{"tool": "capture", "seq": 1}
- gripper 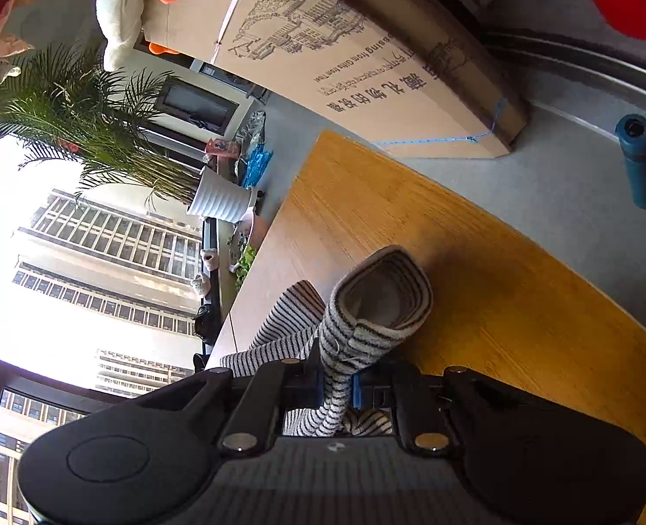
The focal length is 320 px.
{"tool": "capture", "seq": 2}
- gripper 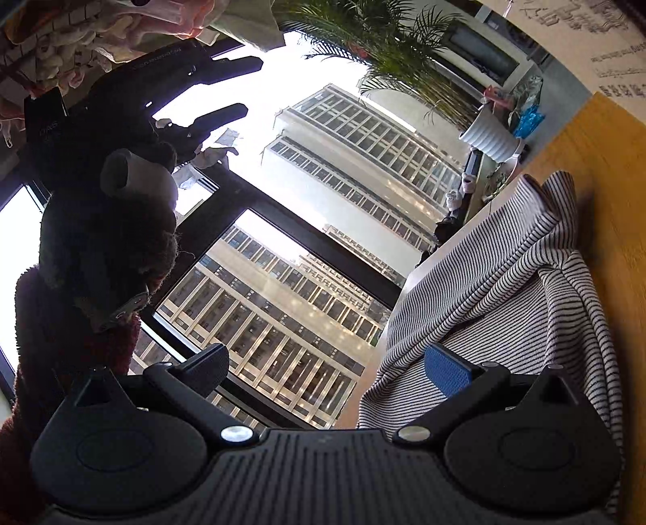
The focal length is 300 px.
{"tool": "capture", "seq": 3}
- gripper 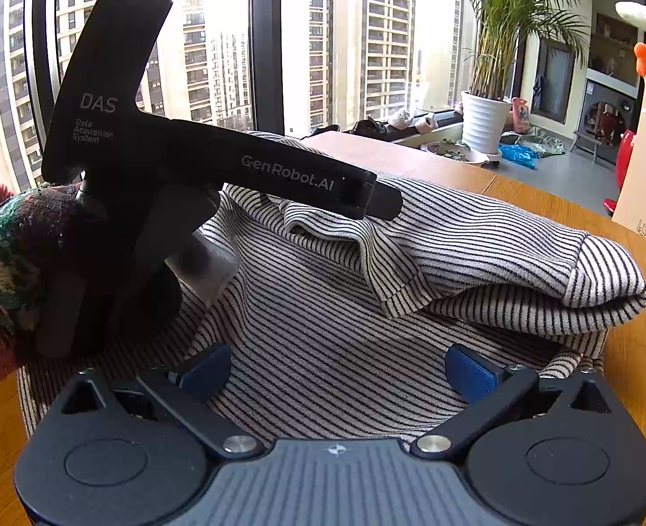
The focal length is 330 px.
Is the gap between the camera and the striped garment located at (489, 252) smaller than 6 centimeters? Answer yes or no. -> No
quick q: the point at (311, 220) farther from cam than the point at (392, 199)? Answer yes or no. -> Yes
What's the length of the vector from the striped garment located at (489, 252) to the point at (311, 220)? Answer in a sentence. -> The distance separating the striped garment located at (489, 252) and the point at (311, 220) is roughly 9.9 centimeters.
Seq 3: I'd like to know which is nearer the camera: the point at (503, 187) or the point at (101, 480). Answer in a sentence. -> In the depth comparison of the point at (503, 187) and the point at (101, 480), the closer one is the point at (101, 480).
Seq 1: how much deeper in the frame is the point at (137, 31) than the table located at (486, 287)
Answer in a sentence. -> The camera's distance to the point at (137, 31) is greater than its distance to the table located at (486, 287) by 37.7 centimeters.
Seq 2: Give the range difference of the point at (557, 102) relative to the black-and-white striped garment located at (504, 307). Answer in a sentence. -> Measured from the camera, the point at (557, 102) sits behind the black-and-white striped garment located at (504, 307) by 117.9 centimeters.
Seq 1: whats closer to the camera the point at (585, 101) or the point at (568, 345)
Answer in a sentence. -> Depth-wise, of the point at (585, 101) and the point at (568, 345), the nearer is the point at (568, 345).
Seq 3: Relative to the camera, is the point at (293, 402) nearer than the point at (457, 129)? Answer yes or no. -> Yes
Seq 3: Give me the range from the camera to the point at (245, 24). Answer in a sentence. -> Relative to the camera, the point at (245, 24) sits at a depth of 84.0 centimeters.
